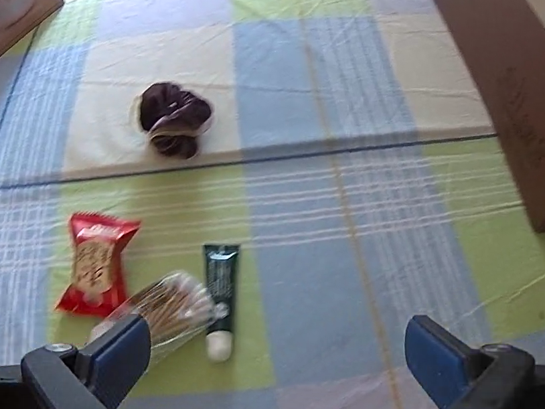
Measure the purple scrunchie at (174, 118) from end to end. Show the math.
Physical span ≈ 5.3 cm
Edge pixels: (157, 152), (183, 87)
Span in the image = sqrt((183 - 157)^2 + (152 - 87)^2) = 70 px
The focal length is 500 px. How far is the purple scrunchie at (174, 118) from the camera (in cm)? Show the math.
Distance = focal length * physical span / span in the image = 500 * 5.3 / 70 = 37.9 cm
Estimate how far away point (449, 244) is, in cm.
33.8
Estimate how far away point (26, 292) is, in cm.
31.0
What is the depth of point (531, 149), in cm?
33.9
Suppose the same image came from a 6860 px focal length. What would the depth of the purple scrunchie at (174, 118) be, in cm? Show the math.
Distance = focal length * physical span / span in the image = 6860 * 5.3 / 70 = 519.4 cm
